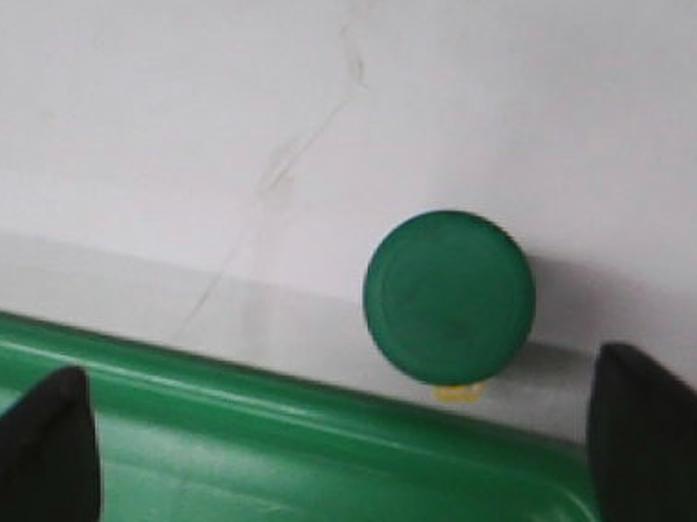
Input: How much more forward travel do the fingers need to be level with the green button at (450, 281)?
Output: Approx. 8.3cm.
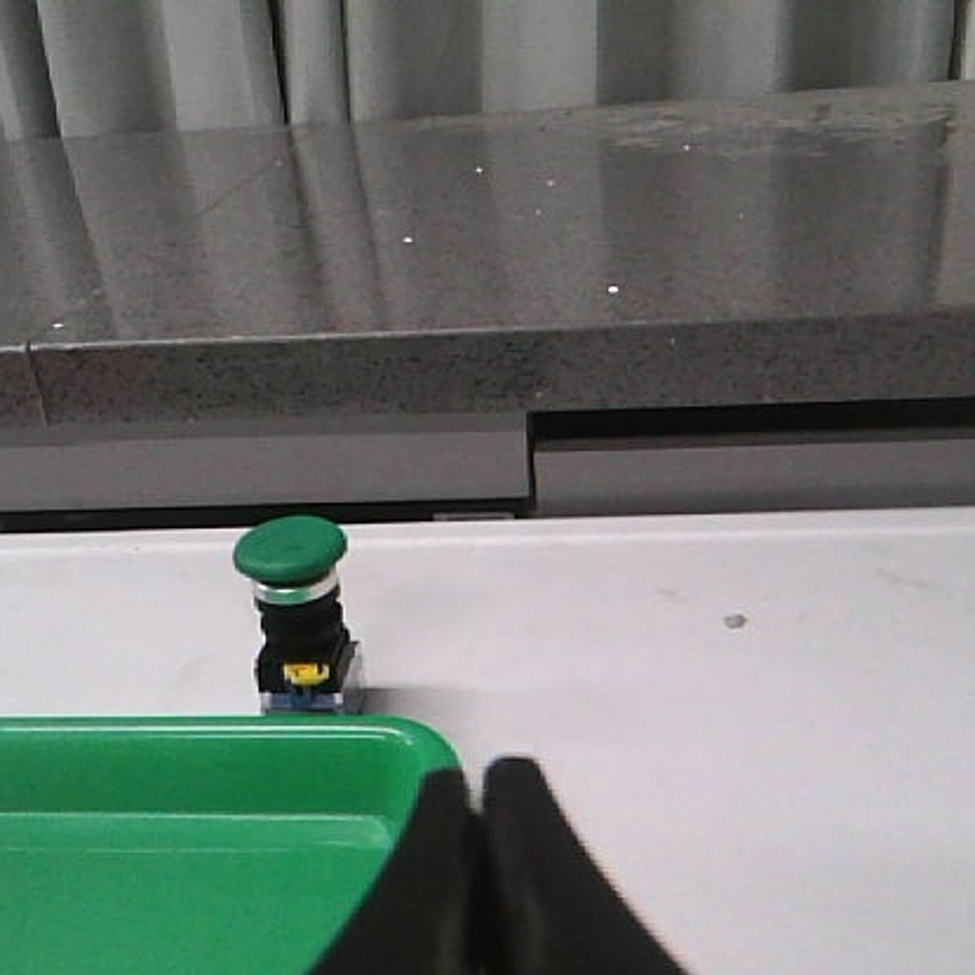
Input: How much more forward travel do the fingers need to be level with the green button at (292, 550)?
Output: Approx. 25.9cm.
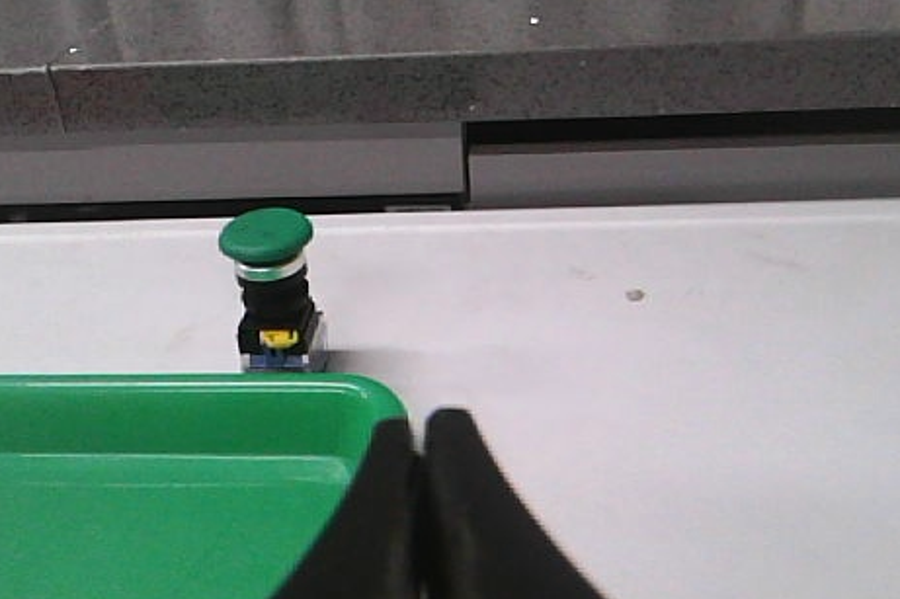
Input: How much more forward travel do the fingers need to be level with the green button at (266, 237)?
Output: Approx. 26.0cm.
